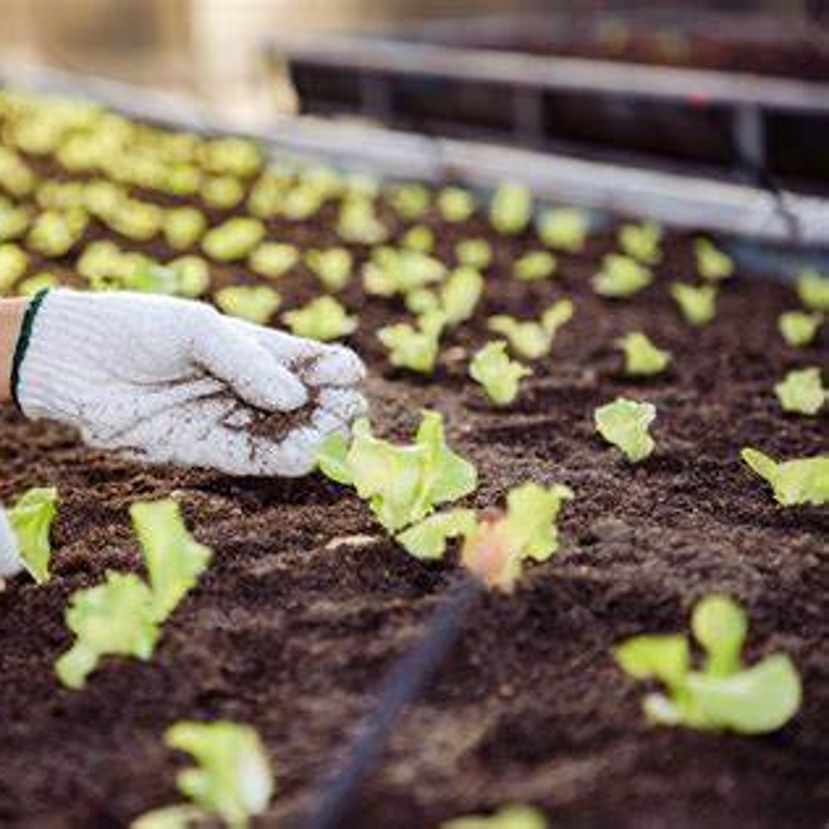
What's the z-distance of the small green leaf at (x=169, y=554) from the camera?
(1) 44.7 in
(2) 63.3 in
(1)
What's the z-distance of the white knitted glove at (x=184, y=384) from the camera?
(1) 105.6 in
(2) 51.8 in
(2)
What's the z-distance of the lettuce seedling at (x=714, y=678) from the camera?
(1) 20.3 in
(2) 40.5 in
(2)
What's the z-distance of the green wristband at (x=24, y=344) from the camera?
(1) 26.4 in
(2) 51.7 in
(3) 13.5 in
(2)
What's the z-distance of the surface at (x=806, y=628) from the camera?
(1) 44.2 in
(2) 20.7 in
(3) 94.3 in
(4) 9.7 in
(1)
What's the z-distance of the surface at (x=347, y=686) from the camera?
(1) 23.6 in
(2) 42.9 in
(2)
